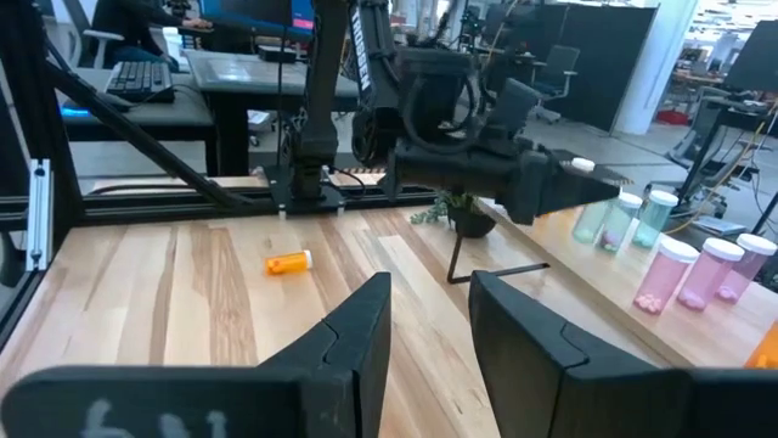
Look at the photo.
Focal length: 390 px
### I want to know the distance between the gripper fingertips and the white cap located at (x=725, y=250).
340 mm.

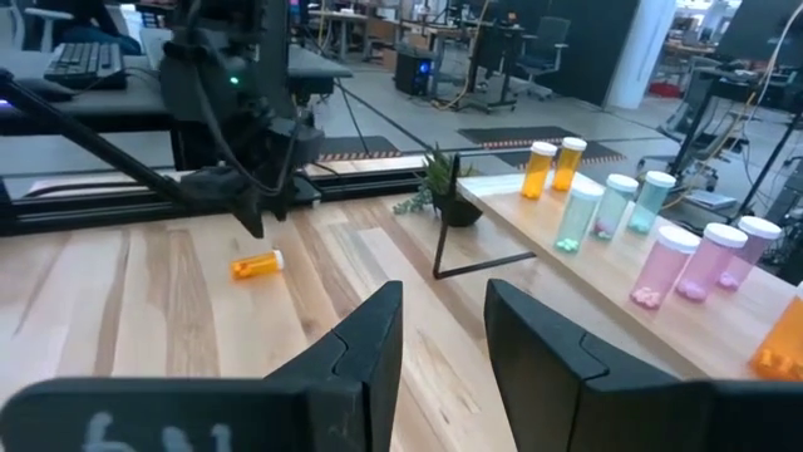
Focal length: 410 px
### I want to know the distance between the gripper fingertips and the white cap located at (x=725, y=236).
299 mm.

